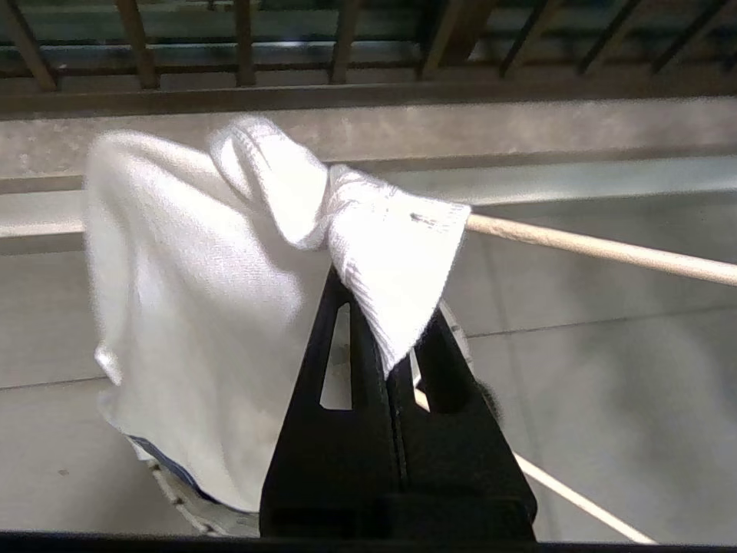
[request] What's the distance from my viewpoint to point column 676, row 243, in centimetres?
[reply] Roughly 114.6 centimetres from the viewpoint.
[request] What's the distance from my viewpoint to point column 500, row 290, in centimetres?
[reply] Roughly 101.6 centimetres from the viewpoint.
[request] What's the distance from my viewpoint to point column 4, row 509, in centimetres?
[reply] Roughly 72.7 centimetres from the viewpoint.
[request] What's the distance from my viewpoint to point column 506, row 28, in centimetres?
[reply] Roughly 74.9 centimetres from the viewpoint.
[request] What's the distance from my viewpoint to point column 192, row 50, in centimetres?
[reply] Roughly 65.2 centimetres from the viewpoint.
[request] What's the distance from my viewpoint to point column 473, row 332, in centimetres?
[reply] Roughly 97.9 centimetres from the viewpoint.
